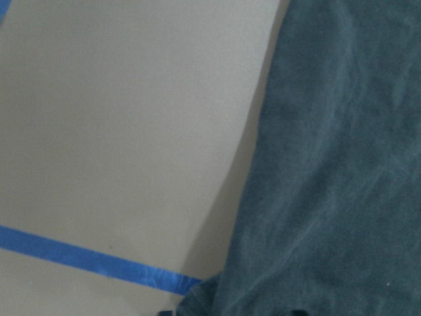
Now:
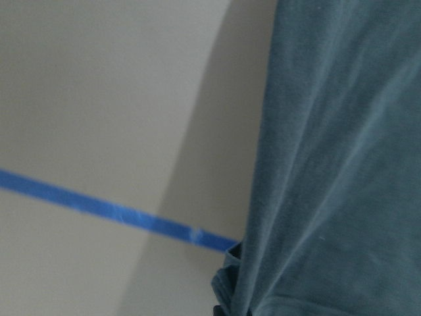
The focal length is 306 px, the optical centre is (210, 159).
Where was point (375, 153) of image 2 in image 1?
out of view
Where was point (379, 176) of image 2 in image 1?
out of view
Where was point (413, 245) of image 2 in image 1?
out of view
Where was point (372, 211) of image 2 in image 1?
out of view
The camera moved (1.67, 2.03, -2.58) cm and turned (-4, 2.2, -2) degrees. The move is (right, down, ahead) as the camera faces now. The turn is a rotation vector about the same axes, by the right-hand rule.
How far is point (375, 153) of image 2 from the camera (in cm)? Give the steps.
Same point in image 1: out of view, so can't triangulate
Estimated depth ≈ 21.9 cm
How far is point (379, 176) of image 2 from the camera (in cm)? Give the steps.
Same point in image 1: out of view, so can't triangulate
Estimated depth ≈ 22.1 cm
